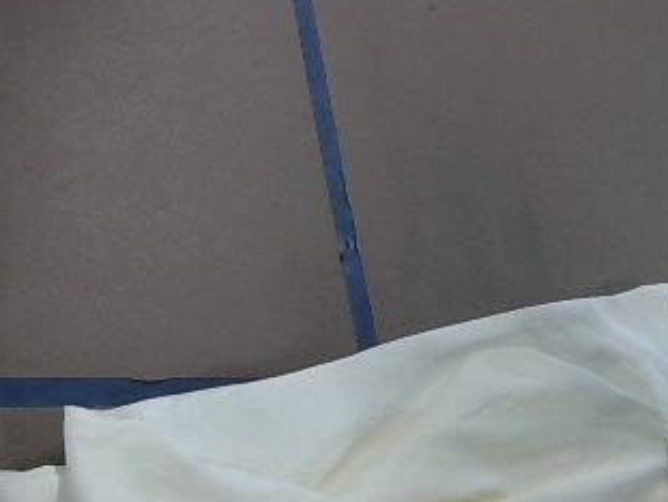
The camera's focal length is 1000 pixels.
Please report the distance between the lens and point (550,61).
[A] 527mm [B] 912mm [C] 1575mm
A

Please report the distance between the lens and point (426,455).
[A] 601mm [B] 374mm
B

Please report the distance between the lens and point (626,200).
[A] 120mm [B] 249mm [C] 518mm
C

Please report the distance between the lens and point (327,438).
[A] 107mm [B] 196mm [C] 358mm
C

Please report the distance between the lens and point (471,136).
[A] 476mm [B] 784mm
A

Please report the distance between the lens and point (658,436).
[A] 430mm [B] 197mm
A

